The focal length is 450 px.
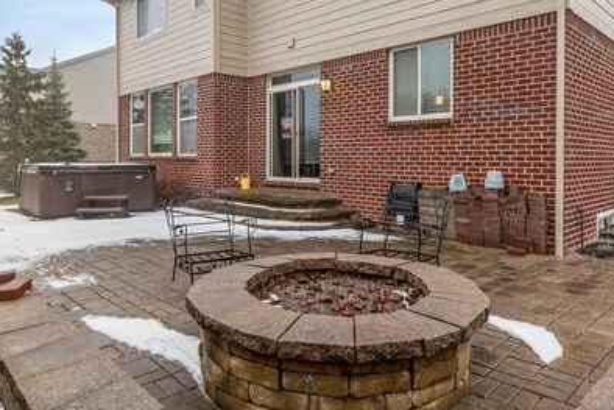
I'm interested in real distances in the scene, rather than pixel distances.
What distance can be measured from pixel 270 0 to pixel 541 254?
7414mm

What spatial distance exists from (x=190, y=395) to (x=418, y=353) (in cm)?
128

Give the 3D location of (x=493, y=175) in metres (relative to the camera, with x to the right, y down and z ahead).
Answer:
(2.49, -0.41, 5.87)

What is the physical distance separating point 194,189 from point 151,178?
102cm

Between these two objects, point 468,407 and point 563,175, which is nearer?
point 468,407

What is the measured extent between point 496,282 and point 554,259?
142 cm

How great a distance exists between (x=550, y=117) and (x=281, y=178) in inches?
223

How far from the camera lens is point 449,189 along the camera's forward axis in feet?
21.2

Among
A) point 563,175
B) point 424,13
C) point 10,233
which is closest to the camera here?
point 563,175

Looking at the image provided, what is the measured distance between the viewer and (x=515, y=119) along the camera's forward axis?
18.9ft

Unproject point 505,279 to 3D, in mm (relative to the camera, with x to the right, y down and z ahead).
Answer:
(2006, 737, 4529)

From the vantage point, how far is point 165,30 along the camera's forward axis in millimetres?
11312

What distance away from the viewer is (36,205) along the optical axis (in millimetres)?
9744

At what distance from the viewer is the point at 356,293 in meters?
3.05

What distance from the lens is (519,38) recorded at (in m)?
5.56

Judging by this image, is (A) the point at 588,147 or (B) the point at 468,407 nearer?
(B) the point at 468,407

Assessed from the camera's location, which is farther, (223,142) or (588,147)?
(223,142)

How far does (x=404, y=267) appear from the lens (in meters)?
3.28

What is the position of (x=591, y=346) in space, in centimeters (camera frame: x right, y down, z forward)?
(189, 93, 300)

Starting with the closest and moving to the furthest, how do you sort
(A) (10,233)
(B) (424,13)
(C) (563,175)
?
(C) (563,175) < (B) (424,13) < (A) (10,233)

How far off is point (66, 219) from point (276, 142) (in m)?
4.63

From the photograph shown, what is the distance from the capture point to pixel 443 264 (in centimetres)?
522

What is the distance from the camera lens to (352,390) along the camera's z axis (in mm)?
2102
